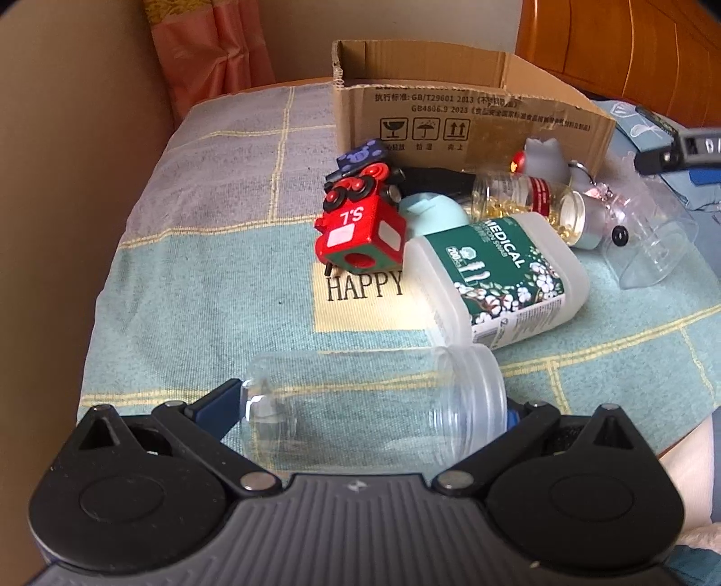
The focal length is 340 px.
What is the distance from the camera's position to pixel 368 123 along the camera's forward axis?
0.213 meters

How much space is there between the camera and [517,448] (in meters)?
0.069

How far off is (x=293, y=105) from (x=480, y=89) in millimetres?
264

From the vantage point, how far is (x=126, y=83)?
0.418 metres

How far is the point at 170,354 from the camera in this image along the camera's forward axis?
0.166 metres

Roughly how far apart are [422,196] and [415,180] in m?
0.034

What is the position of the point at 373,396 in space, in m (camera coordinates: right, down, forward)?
(0.008, 0.040, 0.143)

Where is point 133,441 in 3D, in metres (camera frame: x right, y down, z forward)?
(-0.056, 0.034, 0.065)

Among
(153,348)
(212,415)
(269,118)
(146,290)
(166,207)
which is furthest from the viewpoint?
(269,118)

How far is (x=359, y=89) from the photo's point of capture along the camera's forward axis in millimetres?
190

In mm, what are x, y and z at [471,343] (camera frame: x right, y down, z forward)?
(49, 17, 137)

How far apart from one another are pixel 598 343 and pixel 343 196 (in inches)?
7.07

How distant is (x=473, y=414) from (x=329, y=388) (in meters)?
0.065

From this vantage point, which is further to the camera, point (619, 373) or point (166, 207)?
point (166, 207)

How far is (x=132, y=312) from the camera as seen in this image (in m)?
0.183

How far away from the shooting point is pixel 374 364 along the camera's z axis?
0.473ft

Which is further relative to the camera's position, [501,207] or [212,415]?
[501,207]

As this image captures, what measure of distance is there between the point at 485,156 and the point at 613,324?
16.2 cm

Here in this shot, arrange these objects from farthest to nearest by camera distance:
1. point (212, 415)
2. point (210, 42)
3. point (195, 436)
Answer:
1. point (210, 42)
2. point (212, 415)
3. point (195, 436)

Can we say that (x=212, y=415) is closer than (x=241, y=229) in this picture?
Yes

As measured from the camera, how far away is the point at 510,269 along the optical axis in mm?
146

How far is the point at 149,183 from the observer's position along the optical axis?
0.263m

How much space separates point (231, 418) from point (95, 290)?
1.572ft
